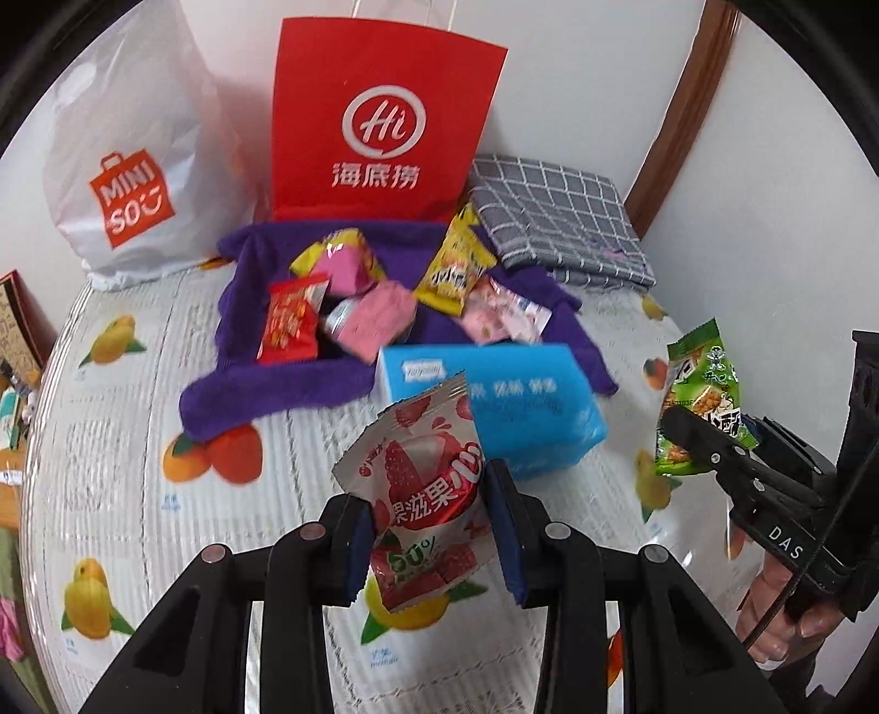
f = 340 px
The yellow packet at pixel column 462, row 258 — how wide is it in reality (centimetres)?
4.6 centimetres
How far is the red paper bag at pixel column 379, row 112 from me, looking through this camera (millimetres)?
253 millimetres
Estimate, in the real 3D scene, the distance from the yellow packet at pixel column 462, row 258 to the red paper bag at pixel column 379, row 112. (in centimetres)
17.8 centimetres
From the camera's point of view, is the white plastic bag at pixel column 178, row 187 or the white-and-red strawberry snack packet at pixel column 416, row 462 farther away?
The white plastic bag
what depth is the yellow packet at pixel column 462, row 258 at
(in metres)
0.293 metres
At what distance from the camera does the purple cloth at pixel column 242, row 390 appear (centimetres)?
20.4 centimetres
